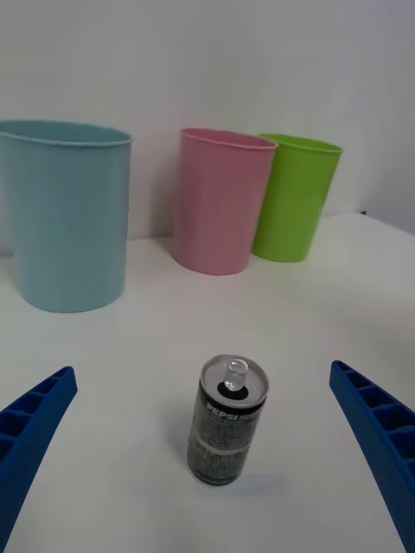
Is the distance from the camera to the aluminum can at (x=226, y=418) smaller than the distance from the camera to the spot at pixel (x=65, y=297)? yes
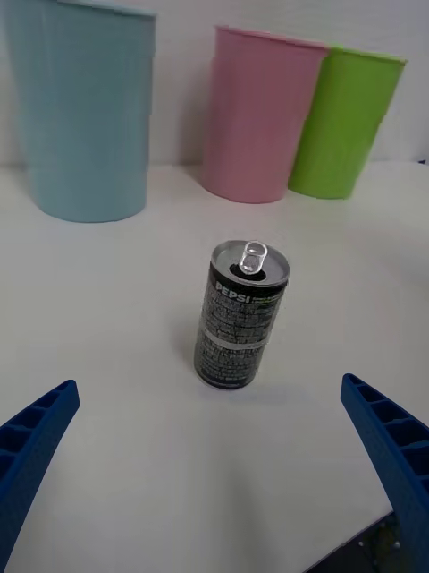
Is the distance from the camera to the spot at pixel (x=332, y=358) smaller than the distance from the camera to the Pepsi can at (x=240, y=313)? no
